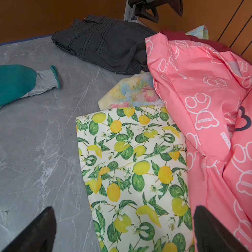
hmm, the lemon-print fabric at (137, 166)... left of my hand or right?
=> right
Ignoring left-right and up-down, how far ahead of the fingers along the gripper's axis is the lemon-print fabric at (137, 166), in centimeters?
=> 13.1
